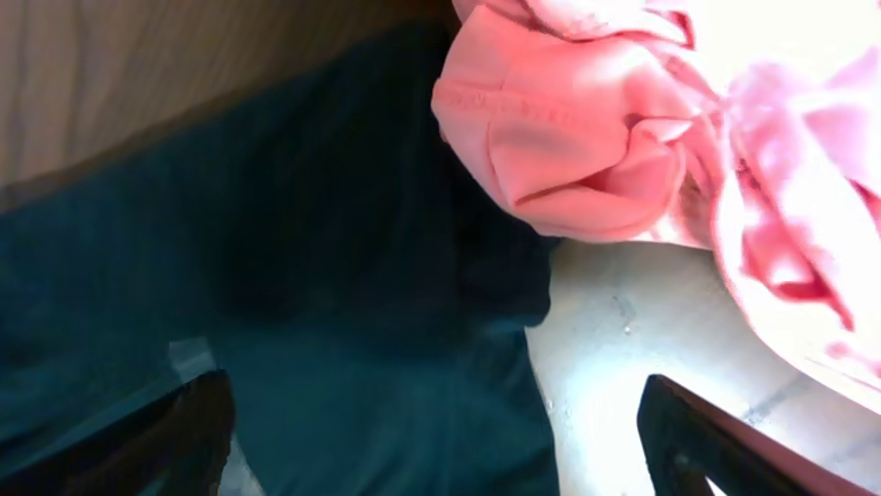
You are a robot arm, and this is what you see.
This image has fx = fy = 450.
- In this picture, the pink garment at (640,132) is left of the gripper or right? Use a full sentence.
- From the hand's current position, the pink garment at (640,132) is to the right.
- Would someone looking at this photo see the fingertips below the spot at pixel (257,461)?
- No.
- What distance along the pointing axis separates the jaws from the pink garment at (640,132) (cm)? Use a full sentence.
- In the pointing direction, the distance still to close between the jaws and the pink garment at (640,132) is 2.0 cm.
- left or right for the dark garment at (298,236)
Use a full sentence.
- Horizontally, the dark garment at (298,236) is offset from the gripper to the left.
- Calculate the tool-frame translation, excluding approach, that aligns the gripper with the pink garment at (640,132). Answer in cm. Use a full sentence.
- In gripper coordinates, pointing the fingers straight at the pink garment at (640,132) calls for a shift of 4.1 cm right and 5.5 cm up.
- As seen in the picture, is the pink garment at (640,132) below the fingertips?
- No.
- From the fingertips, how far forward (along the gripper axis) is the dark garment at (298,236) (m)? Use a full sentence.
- For the fingertips to be even with the dark garment at (298,236), the arm must advance 0.063 m.
